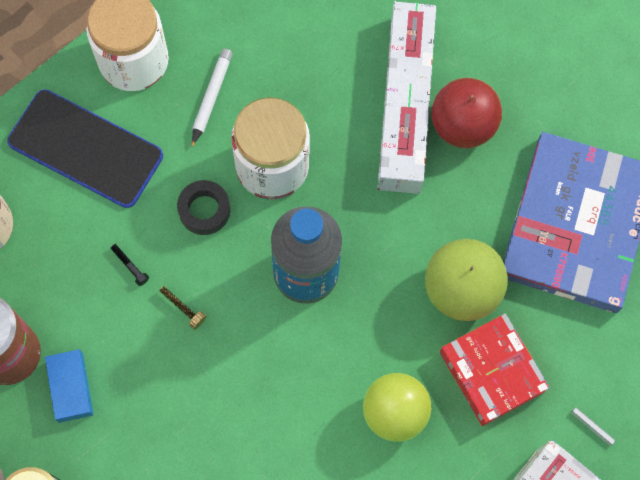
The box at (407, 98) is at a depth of 1.29 m.
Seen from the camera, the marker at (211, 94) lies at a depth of 1.32 m.
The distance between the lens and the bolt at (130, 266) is 1.27 m.
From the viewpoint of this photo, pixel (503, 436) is 1.23 m away.
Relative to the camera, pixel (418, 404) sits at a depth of 1.18 m.
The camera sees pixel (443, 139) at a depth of 1.30 m.
